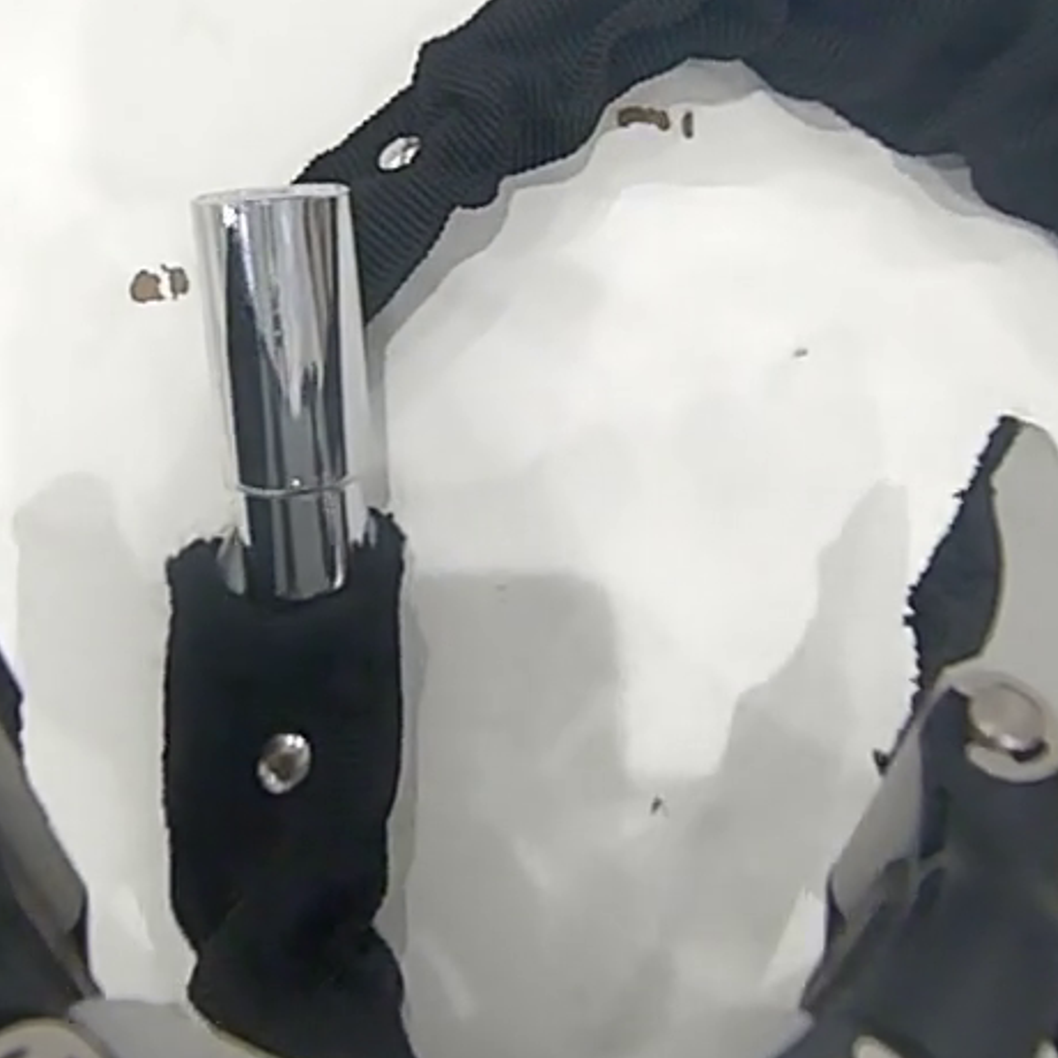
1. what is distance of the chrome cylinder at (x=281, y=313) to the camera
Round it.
It's 13 cm away.
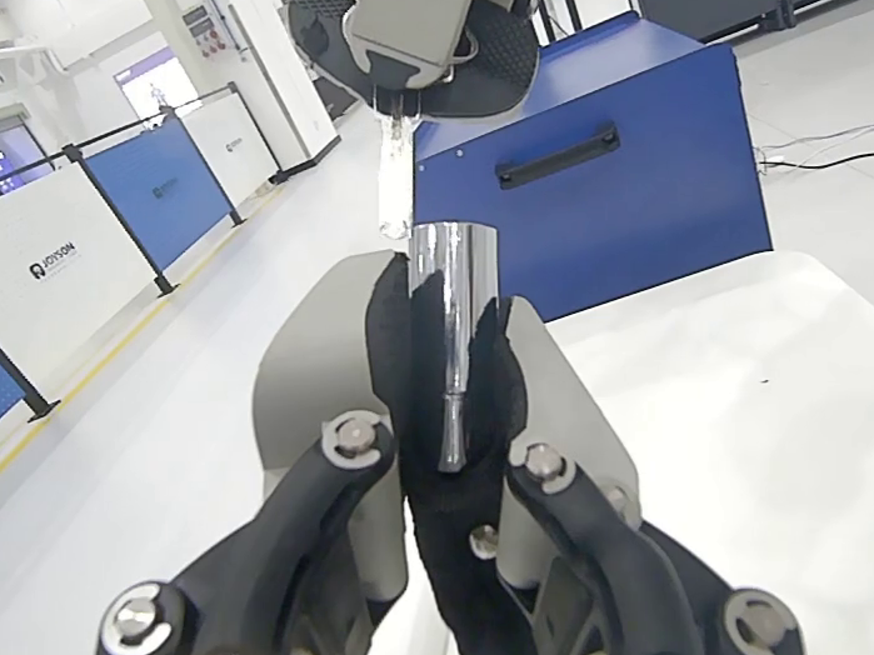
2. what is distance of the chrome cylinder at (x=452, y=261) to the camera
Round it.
It's 12 cm away.
